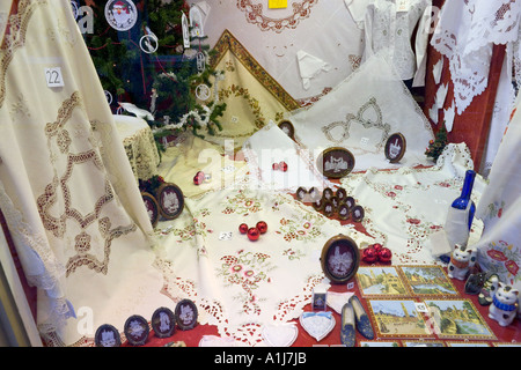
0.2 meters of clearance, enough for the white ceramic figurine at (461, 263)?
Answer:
Yes.
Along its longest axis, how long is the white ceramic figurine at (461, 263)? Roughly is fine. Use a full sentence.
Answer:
The longest side of the white ceramic figurine at (461, 263) is approximately 0.1 meters.
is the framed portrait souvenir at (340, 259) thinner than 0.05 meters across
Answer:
No.
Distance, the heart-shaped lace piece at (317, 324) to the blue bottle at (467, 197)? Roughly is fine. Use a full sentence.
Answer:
The vector from the heart-shaped lace piece at (317, 324) to the blue bottle at (467, 197) has a length of 0.7 meters.
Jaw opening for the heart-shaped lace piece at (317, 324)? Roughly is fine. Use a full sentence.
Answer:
To grasp the heart-shaped lace piece at (317, 324), the gripper must open about 0.1 meters.
